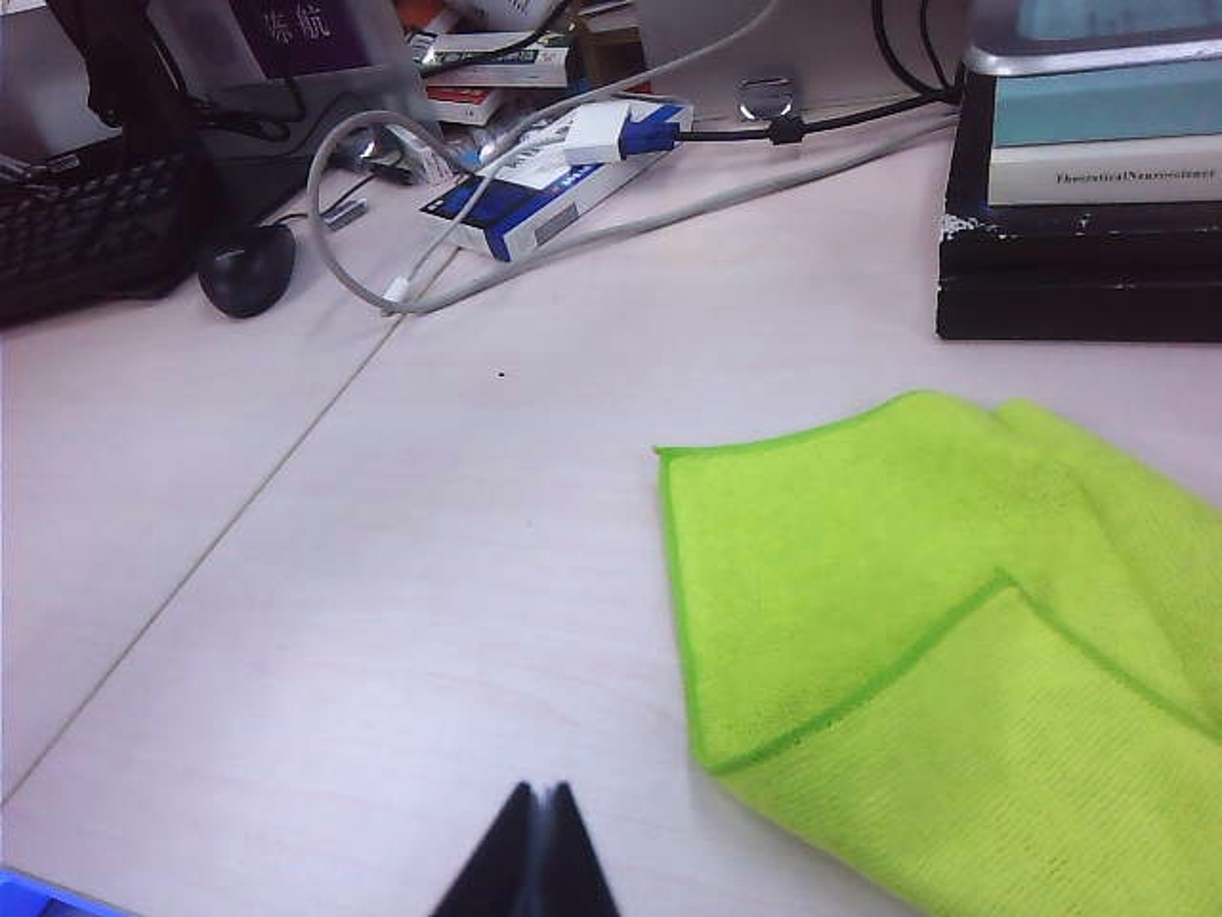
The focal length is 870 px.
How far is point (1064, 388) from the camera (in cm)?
37.3
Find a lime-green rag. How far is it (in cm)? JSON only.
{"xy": [1028, 648], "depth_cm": 26.4}
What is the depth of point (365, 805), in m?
0.304
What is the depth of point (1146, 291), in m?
0.367
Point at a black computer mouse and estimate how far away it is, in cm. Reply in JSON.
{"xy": [249, 268], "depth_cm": 59.9}
